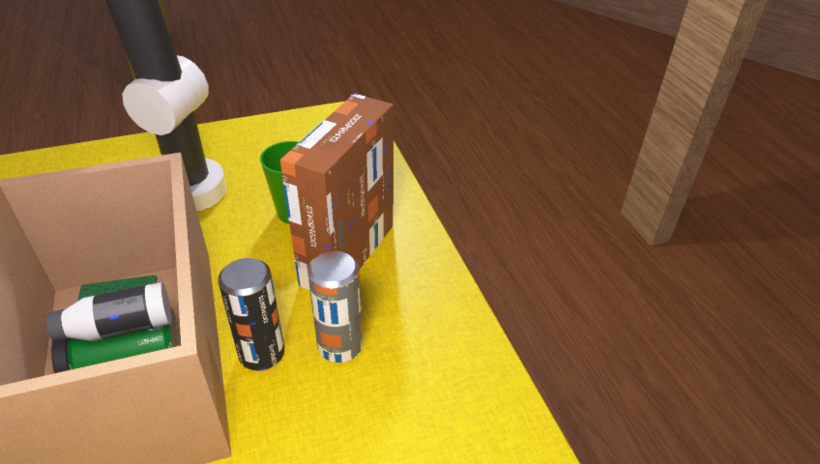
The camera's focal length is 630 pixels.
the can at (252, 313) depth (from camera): 641 millimeters.
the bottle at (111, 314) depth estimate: 607 millimeters.
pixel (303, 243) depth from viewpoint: 747 millimeters.
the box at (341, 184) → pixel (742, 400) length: 1377 millimeters.
